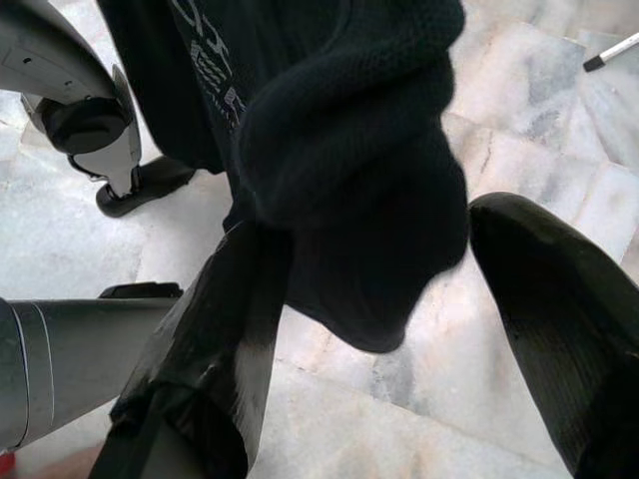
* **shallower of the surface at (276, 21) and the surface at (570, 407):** surface at (570, 407)
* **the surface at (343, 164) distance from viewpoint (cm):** 6.5
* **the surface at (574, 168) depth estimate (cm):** 84.7
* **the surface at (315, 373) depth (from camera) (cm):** 75.9
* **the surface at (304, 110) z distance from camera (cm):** 6.4
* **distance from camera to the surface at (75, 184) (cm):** 77.6
